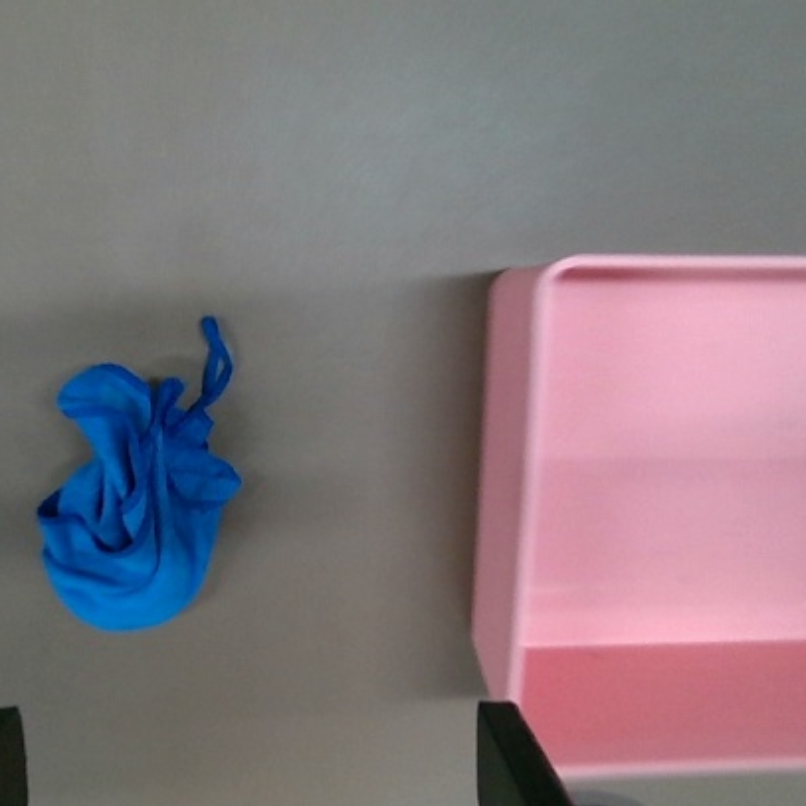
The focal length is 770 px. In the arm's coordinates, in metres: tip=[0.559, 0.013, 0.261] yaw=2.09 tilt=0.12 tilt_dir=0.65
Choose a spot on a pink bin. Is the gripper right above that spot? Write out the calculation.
Pink bin: at (704, 595)
Going straight down, the gripper lands at: (268, 435)
Gap right in the image ≈ 0.255 m
Gap up in the image ≈ -0.103 m
Image right, in the arm's axes = (cos(yaw), sin(yaw)) = (cos(2.09), sin(2.09)) = (-0.496, 0.868)
Image up, in the arm's axes = (-sin(yaw), cos(yaw)) = (-0.868, -0.496)
Move = gap right × image right + gap up × image up = 0.255 × (-0.496, 0.868) + (-0.103) × (-0.868, -0.496) = (-0.037, 0.272) m
Target = tip + move = (0.559, 0.013) + (-0.037, 0.272) = (0.522, 0.285) m
Distance to move = √((-0.037)² + 0.272²) = 0.275 m
Lined up (within 0.02 m)? 0.275 ≥ 0.02, so no
